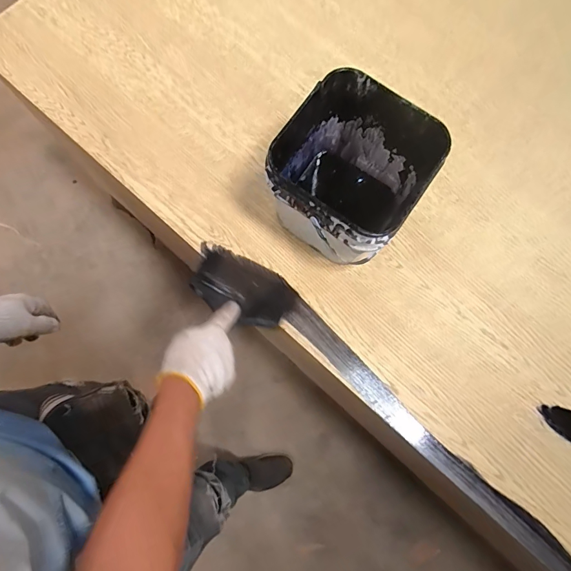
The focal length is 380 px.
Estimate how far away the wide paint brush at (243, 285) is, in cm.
65.0
